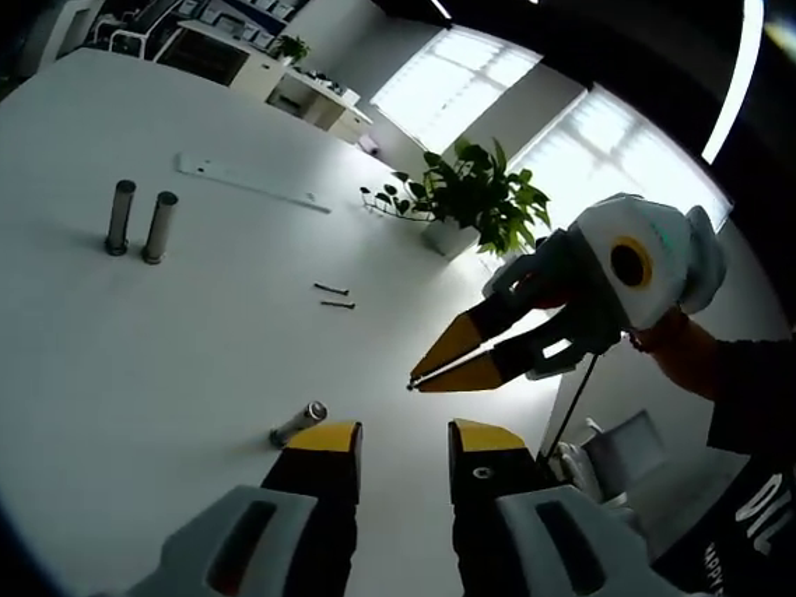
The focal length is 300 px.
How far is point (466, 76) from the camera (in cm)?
284.2
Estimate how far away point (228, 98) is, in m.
0.574
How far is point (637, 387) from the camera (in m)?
1.667
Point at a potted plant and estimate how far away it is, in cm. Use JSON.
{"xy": [287, 49], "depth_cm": 216.3}
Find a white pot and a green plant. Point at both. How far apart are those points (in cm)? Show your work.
White pot: pixel (442, 235), depth ≈ 82.6 cm
Green plant: pixel (470, 190), depth ≈ 73.9 cm
Offset across the image ≈ 12.7 cm
Depth offset = 82.6 − 73.9 = 8.7 cm
Straight-line distance = √(offset across the image² + depth offset²) = √(12.7² + 8.7²) = 15.4 cm
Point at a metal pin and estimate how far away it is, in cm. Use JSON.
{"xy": [153, 252], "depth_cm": 19.2}
